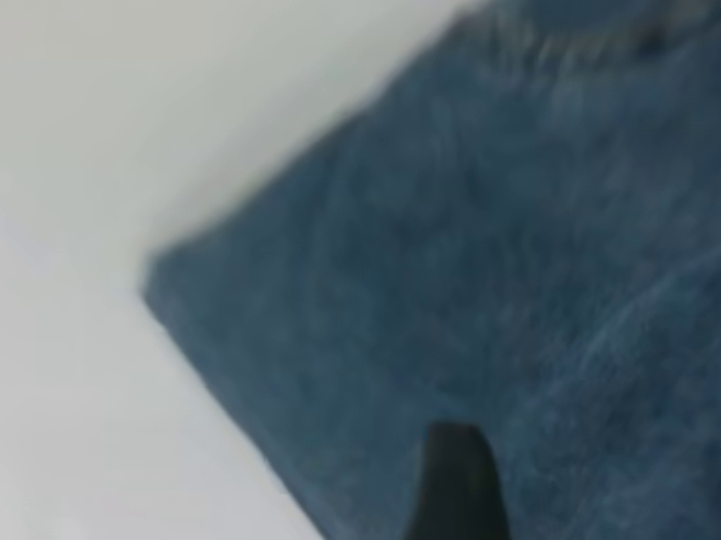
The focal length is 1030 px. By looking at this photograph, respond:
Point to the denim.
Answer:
(591,268)

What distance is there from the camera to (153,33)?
0.379m

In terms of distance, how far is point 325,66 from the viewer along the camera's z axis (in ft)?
1.176

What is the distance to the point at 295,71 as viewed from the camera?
1.186ft

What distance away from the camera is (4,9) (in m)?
0.396
